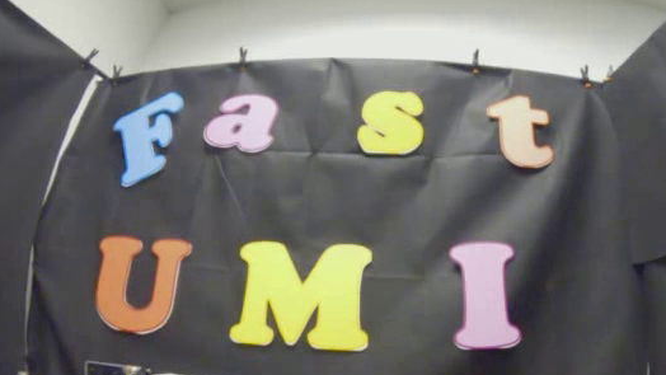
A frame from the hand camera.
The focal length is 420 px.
What distance separates the spot at <512, 103> from the camera?
A: 227 cm
B: 63 cm
C: 120 cm
D: 429 cm
-> C
What distance separates the spot at <550, 145> from the camera?
A: 111 cm
B: 242 cm
-> A
What distance separates the spot at <450, 19> from the camera?
A: 368 cm
B: 705 cm
C: 100 cm
D: 192 cm
-> D
What distance separates the spot at <159, 52> from the camera?
A: 117 cm
B: 215 cm
-> B
What distance separates the spot at <356, 340> from the camera?
A: 43 cm
B: 20 cm
C: 199 cm
D: 93 cm
-> D
